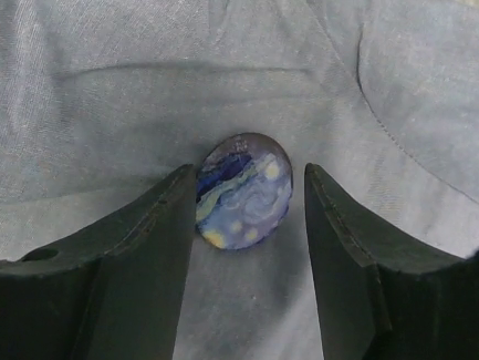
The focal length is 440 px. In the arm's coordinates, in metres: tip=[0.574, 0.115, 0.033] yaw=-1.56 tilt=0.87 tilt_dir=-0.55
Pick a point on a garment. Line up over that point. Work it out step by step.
Garment: pixel (76, 65)
Going straight down, the gripper lands at: (238, 168)
Gap right in the picture ≈ -0.050 m
Gap up in the picture ≈ 0.038 m
Picture right, in the arm's axes = (cos(yaw), sin(yaw)) = (cos(-1.56), sin(-1.56)) = (0.011, -1.000)
Picture up, in the arm's axes = (-sin(yaw), cos(yaw)) = (1.000, 0.011)
Move = gap right × picture right + gap up × picture up = -0.050 × (0.011, -1.000) + 0.038 × (1.000, 0.011) = (0.037, 0.050) m
Goal = tip + move = (0.574, 0.115) + (0.037, 0.050) = (0.611, 0.165) m
Distance to move = √(0.037² + 0.050²) = 0.062 m
Lined up before moving (within 0.02 m)? 0.062 ≥ 0.02, so no
